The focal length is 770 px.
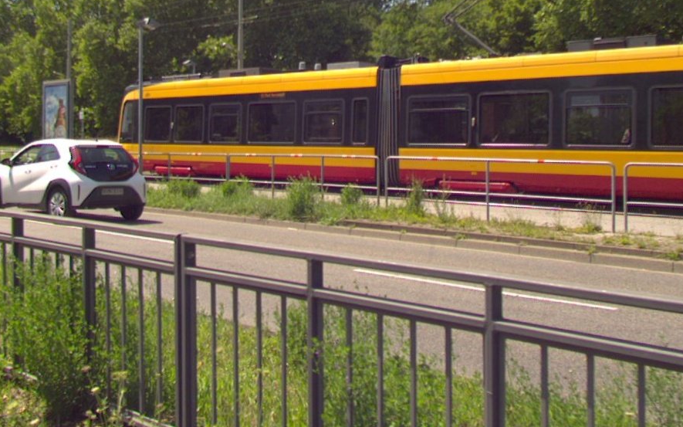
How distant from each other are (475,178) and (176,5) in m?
56.5

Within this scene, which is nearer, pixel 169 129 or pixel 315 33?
pixel 169 129

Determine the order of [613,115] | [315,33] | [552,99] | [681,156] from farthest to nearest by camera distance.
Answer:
[315,33]
[613,115]
[552,99]
[681,156]

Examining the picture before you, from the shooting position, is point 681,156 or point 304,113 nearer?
point 681,156

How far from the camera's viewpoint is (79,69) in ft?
225

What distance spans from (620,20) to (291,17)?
26597mm

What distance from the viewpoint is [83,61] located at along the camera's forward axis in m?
67.0

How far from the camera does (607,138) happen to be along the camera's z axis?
19013mm

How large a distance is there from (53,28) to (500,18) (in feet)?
143

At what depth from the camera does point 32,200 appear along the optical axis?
547 inches

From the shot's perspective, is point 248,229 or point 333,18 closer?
point 248,229

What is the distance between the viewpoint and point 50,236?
12.0m

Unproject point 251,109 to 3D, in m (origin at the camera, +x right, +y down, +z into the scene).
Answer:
(-2.79, -3.10, 23.38)

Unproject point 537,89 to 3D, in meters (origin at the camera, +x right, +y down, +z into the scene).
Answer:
(4.42, -2.72, 17.55)

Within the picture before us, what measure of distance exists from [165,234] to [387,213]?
3.74 metres

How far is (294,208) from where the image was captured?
1389 cm

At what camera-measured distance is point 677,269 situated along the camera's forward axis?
31.9 feet

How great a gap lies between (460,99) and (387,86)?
2283mm

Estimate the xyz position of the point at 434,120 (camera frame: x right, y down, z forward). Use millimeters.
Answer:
(2609, -2582, 21849)

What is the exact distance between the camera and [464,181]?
18.9m

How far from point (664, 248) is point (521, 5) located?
1973 inches

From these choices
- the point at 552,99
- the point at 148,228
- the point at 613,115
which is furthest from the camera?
the point at 613,115

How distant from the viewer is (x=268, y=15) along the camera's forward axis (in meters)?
65.3
